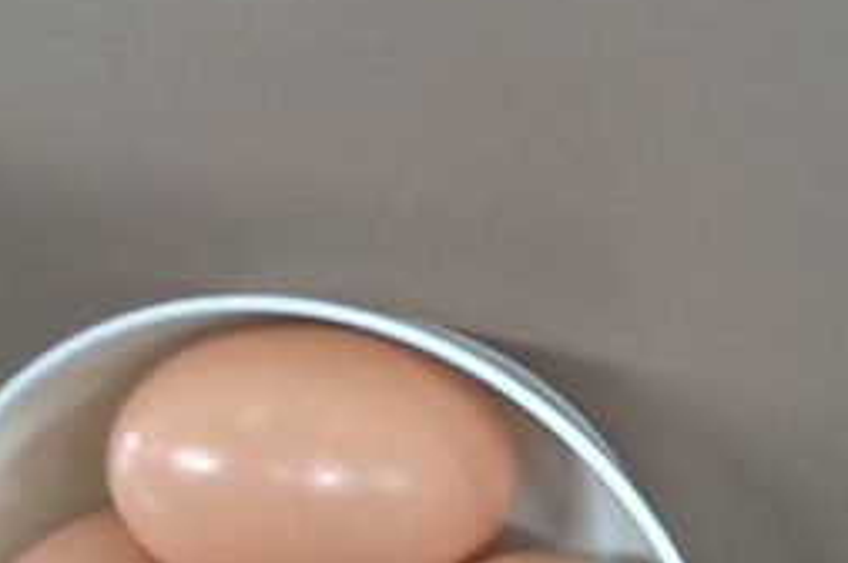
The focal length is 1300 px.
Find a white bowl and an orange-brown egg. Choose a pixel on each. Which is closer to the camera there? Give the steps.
White bowl: pixel (28, 460), depth ~ 19.3 cm
Orange-brown egg: pixel (310, 460), depth ~ 17.2 cm
Compare the depths: 17.2 < 19.3
Closer to the camera: orange-brown egg
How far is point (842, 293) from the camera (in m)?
0.186
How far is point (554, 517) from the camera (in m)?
0.188
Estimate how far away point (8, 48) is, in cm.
21.9
